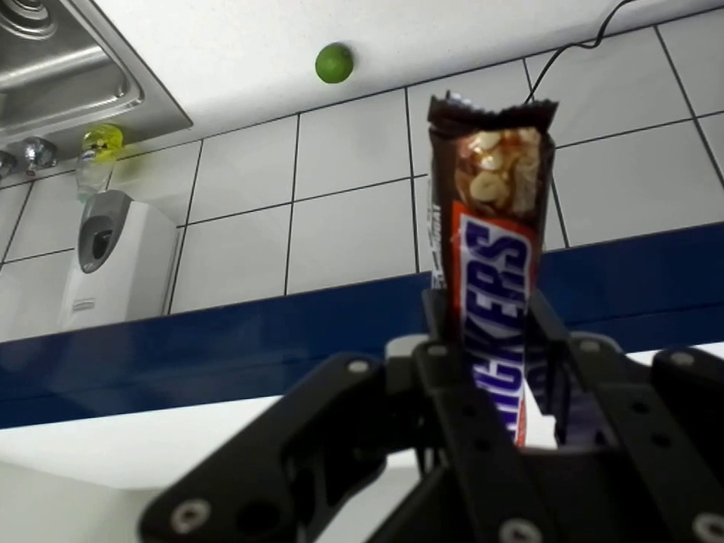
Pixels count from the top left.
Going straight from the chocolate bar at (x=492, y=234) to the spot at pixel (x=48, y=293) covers 39.1 in.
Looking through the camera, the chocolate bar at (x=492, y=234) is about 5.7 in away.
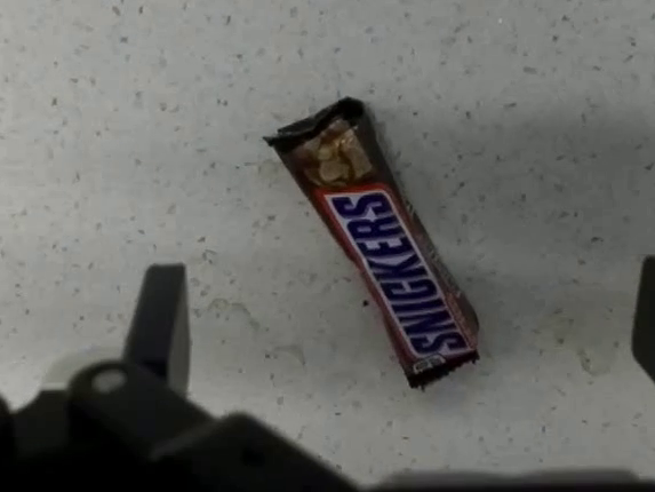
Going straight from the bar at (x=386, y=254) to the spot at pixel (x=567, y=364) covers 3.9 in.
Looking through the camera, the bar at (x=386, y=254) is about 12.0 in away.
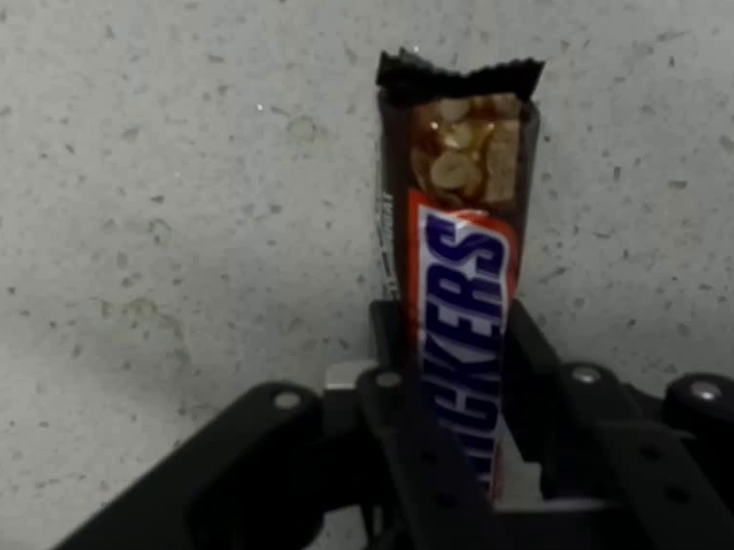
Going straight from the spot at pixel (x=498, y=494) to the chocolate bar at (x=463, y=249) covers 2.8 in.
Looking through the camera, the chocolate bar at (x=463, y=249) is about 6.0 in away.
